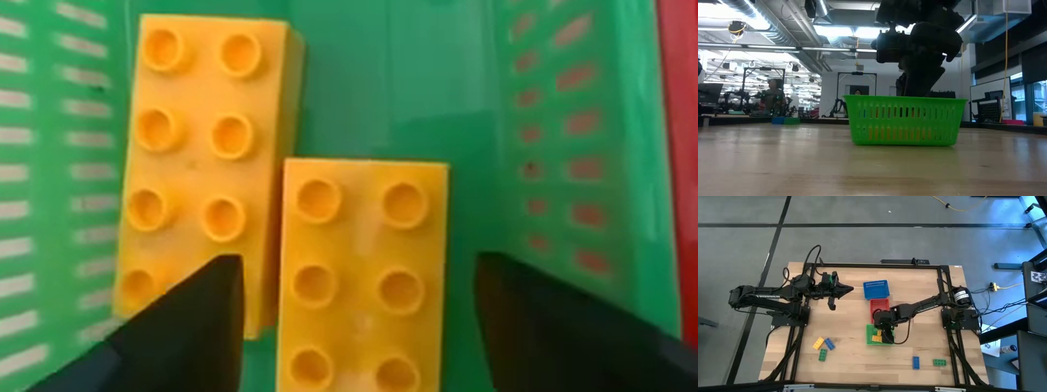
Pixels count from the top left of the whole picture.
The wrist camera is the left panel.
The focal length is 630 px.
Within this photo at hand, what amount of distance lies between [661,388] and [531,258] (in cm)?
6.3

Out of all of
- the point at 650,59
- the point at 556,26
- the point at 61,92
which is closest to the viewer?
the point at 650,59

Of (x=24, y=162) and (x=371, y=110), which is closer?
(x=24, y=162)

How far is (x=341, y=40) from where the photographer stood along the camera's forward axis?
0.141 metres

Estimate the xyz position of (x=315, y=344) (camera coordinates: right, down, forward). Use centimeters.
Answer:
(-0.7, 2.7, 11.7)

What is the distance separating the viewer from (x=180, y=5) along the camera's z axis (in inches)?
5.69

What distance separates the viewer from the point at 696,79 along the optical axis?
81mm

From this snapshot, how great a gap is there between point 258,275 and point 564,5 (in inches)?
2.78

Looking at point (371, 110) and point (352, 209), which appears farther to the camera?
point (371, 110)

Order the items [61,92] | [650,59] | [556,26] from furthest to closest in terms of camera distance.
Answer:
[61,92], [556,26], [650,59]

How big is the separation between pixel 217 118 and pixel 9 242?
45mm

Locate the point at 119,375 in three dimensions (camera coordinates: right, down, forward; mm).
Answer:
(-23, 18, 63)

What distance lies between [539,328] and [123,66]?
0.111m

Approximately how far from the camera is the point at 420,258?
115mm

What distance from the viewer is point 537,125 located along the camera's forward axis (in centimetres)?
11.9

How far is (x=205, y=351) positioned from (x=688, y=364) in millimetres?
57

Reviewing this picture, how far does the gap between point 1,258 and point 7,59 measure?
3.7cm

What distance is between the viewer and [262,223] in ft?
0.391

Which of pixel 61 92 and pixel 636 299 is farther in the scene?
pixel 61 92

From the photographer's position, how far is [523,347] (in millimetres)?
92

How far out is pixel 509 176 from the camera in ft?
0.444

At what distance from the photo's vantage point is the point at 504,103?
13.6 centimetres

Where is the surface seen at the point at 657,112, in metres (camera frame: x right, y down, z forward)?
(0.038, -0.010, 0.080)
